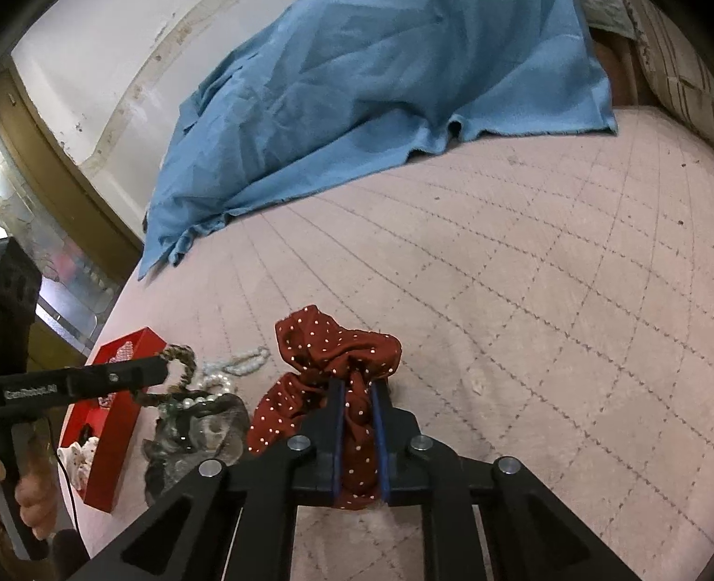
far object point (271, 369) vs point (408, 101): point (408, 101)
far object point (405, 434) vs point (410, 83): point (410, 83)
far object point (226, 444) vs point (475, 214): point (475, 214)
camera-to-point (319, 510) distance: 11.0 cm
